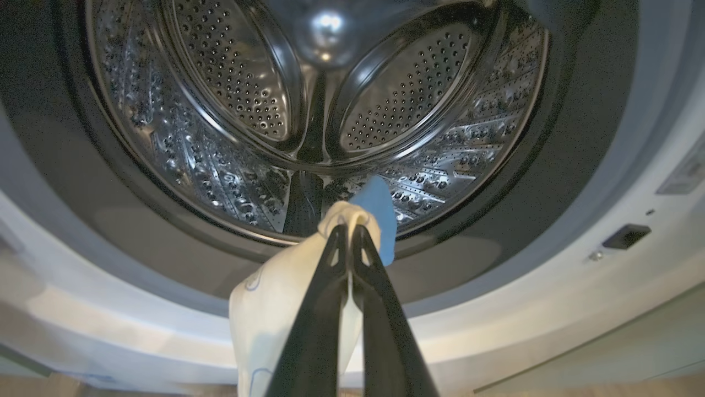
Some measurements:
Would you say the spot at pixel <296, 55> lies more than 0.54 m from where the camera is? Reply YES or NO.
NO
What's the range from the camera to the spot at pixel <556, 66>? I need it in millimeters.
171 mm
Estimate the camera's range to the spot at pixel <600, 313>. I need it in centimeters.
21.0 cm
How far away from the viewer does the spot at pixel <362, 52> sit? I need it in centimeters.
38.9 cm
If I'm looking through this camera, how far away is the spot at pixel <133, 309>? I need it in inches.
8.1 in
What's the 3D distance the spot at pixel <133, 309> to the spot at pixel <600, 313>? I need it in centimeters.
37.6 cm
